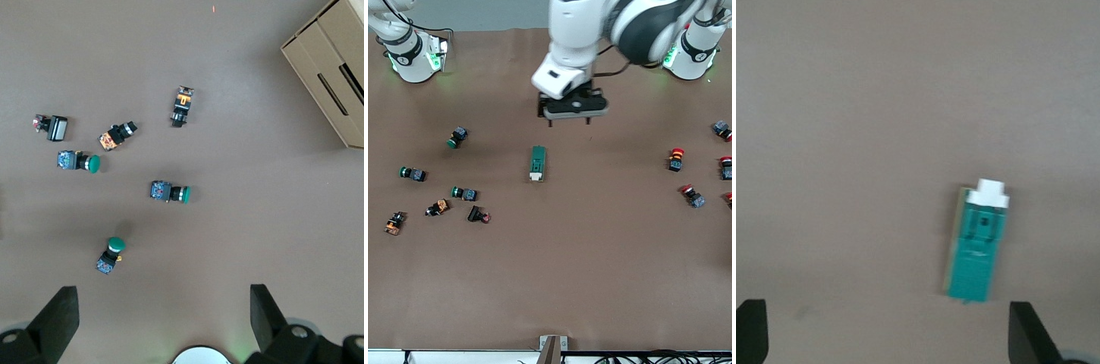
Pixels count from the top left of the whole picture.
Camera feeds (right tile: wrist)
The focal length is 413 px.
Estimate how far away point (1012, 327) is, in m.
0.141
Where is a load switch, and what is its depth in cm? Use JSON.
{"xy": [977, 243], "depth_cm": 44.2}
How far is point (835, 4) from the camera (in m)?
0.465
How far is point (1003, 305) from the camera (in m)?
0.478
